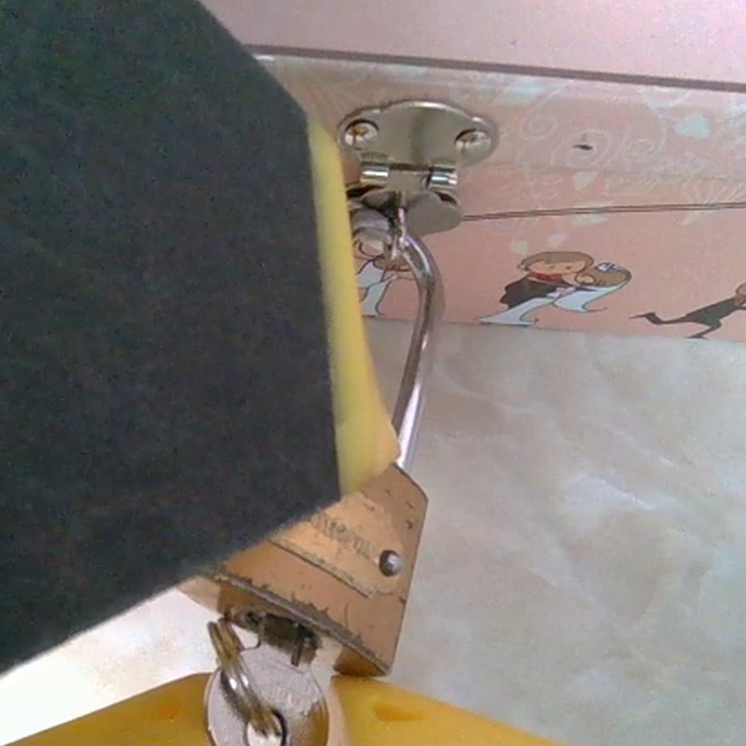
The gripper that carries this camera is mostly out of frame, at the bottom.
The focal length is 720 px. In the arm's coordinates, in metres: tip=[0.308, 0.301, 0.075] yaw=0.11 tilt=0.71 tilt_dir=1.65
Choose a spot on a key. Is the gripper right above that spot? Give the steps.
Key: at (267, 721)
Where the gripper would land: (280, 709)
Gap right in the picture ≈ -0.002 m
Gap up in the picture ≈ 0.000 m
Picture right, in the arm's axes = (cos(yaw), sin(yaw)) = (cos(0.11), sin(0.11)) = (0.994, 0.110)
Picture up, in the arm's axes = (-sin(yaw), cos(yaw)) = (-0.110, 0.994)
Move = gap right × picture right + gap up × picture up = -0.002 × (0.994, 0.110) + 0.000 × (-0.110, 0.994) = (-0.002, 0.000) m
New position = tip + move = (0.308, 0.301) + (-0.002, 0.000) = (0.306, 0.301) m
Length of the move = √((-0.002)² + 0.000²) = 0.002 m
Lined up (within 0.02 m)? 0.002 < 0.02, so yes
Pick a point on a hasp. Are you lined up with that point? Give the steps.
Hasp: at (419, 140)
Where the gripper would land: (280, 709)
Gap right in the picture ≈ 0.021 m
Gap up in the picture ≈ 0.079 m
Picture right, in the arm's axes = (cos(yaw), sin(yaw)) = (cos(0.11), sin(0.11)) = (0.994, 0.110)
Picture up, in the arm's axes = (-sin(yaw), cos(yaw)) = (-0.110, 0.994)
Move = gap right × picture right + gap up × picture up = 0.021 × (0.994, 0.110) + 0.079 × (-0.110, 0.994) = (0.012, 0.081) m
New position = tip + move = (0.308, 0.301) + (0.012, 0.081) = (0.320, 0.382) m
Length of the move = √(0.012² + 0.081²) = 0.082 m
Lined up (within 0.02 m)? 0.082 ≥ 0.02, so no
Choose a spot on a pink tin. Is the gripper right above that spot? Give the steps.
Pink tin: at (654, 198)
Where the gripper would land: (280, 709)
Gap right in the picture ≈ 0.063 m
Gap up in the picture ≈ 0.079 m
Picture right, in the arm's axes = (cos(yaw), sin(yaw)) = (cos(0.11), sin(0.11)) = (0.994, 0.110)
Picture up, in the arm's axes = (-sin(yaw), cos(yaw)) = (-0.110, 0.994)
Move = gap right × picture right + gap up × picture up = 0.063 × (0.994, 0.110) + 0.079 × (-0.110, 0.994) = (0.054, 0.085) m
New position = tip + move = (0.308, 0.301) + (0.054, 0.085) = (0.362, 0.386) m
Length of the move = √(0.054² + 0.085²) = 0.101 m
Lined up (within 0.02 m)? 0.101 ≥ 0.02, so no
